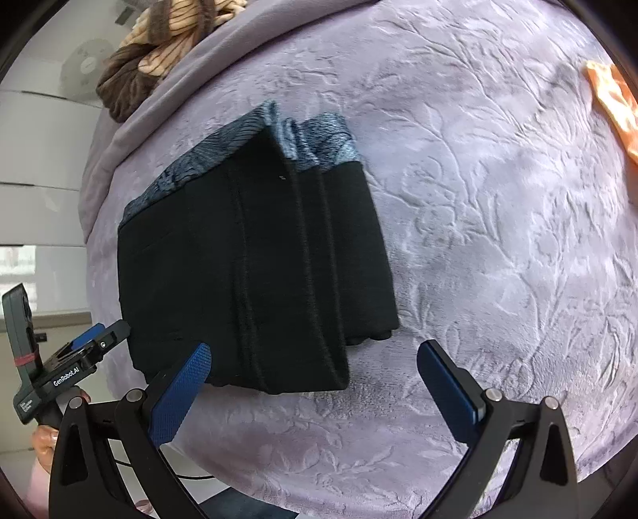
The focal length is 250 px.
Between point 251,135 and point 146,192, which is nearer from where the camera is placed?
point 251,135

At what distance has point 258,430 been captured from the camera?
201 millimetres

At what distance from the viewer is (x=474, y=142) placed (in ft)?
0.427

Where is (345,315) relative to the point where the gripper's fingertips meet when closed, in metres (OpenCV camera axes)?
(0.016, -0.013, 0.001)

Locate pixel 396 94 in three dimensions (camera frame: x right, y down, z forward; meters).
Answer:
(0.066, -0.142, 0.150)

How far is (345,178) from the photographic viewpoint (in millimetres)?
146

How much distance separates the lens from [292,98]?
0.606ft

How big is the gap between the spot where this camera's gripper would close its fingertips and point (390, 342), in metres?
0.056

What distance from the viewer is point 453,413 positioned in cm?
6.7

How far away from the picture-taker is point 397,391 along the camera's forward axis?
147 mm

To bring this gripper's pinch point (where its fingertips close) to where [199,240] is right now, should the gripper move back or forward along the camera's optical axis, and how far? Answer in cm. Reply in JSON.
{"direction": "forward", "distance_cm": 3.5}

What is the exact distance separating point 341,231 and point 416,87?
0.139 metres

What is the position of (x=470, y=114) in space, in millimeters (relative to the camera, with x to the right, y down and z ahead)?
(118, -119, 128)

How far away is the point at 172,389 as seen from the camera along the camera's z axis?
0.069 meters

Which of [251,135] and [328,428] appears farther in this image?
[328,428]

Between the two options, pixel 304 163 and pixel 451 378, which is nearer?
pixel 451 378

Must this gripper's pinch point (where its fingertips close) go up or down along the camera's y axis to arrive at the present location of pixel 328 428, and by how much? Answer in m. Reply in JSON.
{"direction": "down", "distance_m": 0.090}

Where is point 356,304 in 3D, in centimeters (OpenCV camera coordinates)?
(2.3, 1.8, 13.2)

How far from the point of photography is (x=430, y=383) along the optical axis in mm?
92

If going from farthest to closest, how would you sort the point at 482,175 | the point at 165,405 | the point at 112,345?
the point at 112,345, the point at 482,175, the point at 165,405

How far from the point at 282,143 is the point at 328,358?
12.6 centimetres

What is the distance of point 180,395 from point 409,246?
0.499 feet

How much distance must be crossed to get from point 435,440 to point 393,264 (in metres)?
0.135

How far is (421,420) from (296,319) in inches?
4.61

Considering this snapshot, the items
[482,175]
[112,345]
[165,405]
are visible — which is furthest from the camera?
[112,345]

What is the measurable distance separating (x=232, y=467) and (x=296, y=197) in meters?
0.297

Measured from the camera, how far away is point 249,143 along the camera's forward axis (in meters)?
0.139
